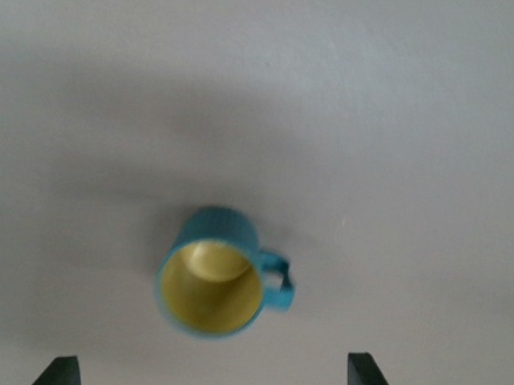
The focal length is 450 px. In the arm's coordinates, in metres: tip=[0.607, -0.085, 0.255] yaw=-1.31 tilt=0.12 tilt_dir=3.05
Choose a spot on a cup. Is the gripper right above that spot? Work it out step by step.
Cup: at (216, 282)
Spot straight below the gripper: (241, 197)
Gap right in the image ~ -0.025 m
Gap up in the image ~ -0.083 m
Image right, in the arm's axes = (cos(yaw), sin(yaw)) = (cos(-1.31), sin(-1.31)) = (0.258, -0.966)
Image up, in the arm's axes = (-sin(yaw), cos(yaw)) = (0.966, 0.258)
Move = gap right * image right + gap up * image up = -0.025 * (0.258, -0.966) + (-0.083) * (0.966, 0.258) = (-0.087, 0.003) m
New position = tip + move = (0.607, -0.085) + (-0.087, 0.003) = (0.520, -0.082) m
Distance to move = sqrt((-0.087)**2 + 0.003**2) = 0.087 m
Lined up (within 0.02 m)? 0.087 >= 0.02, so no
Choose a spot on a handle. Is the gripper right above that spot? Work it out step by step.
Handle: at (279, 297)
Spot straight below the gripper: (241, 197)
Gap right in the image ~ 0.033 m
Gap up in the image ~ -0.075 m
Image right, in the arm's axes = (cos(yaw), sin(yaw)) = (cos(-1.31), sin(-1.31)) = (0.258, -0.966)
Image up, in the arm's axes = (-sin(yaw), cos(yaw)) = (0.966, 0.258)
Move = gap right * image right + gap up * image up = 0.033 * (0.258, -0.966) + (-0.075) * (0.966, 0.258) = (-0.064, -0.051) m
New position = tip + move = (0.607, -0.085) + (-0.064, -0.051) = (0.543, -0.136) m
Distance to move = sqrt((-0.064)**2 + (-0.051)**2) = 0.082 m
Lined up (within 0.02 m)? 0.082 >= 0.02, so no
